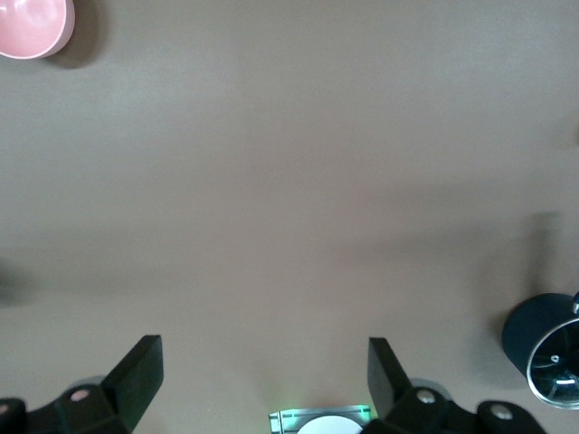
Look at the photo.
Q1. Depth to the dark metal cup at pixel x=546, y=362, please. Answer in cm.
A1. 55.3 cm

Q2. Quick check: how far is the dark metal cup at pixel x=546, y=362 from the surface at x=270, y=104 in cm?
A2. 59.4 cm

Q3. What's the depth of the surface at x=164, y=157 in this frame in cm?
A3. 53.9 cm

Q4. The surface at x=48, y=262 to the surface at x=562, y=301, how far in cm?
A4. 85.4 cm

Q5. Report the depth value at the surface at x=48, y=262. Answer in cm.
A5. 58.8 cm

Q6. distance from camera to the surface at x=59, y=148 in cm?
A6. 53.6 cm

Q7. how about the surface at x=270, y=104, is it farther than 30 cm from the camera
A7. yes

